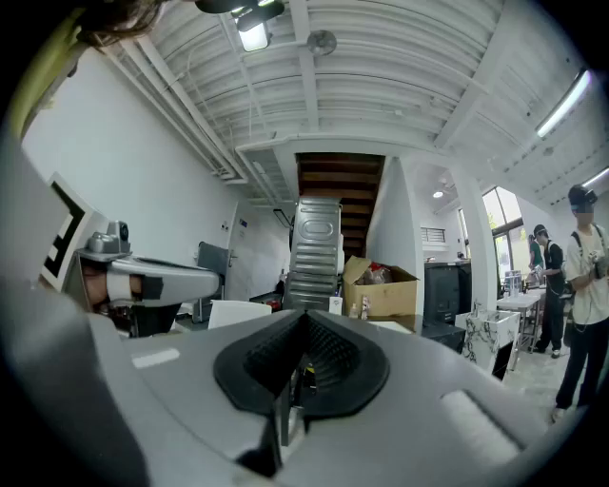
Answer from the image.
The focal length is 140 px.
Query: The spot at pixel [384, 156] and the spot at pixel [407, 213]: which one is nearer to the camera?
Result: the spot at pixel [407, 213]
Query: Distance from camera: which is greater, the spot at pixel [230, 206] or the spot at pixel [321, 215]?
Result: the spot at pixel [230, 206]
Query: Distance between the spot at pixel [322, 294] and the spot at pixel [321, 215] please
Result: 0.79 metres
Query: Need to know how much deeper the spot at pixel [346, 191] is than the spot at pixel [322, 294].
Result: 0.89 metres
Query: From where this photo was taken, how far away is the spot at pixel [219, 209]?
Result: 2.24 metres
